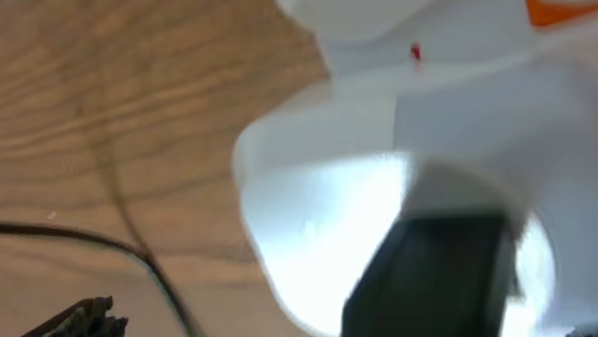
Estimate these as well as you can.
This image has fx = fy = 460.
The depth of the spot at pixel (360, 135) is 70 mm.
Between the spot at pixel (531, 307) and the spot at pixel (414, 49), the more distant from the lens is the spot at pixel (414, 49).
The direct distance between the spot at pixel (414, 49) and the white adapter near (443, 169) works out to 36 mm.
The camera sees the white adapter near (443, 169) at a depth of 63 mm.
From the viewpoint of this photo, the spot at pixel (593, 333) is 74 mm away.
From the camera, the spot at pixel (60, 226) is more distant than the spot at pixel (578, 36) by 168 mm.
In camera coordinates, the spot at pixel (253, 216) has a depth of 88 mm.
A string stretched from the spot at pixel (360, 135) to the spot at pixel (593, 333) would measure 51 mm.
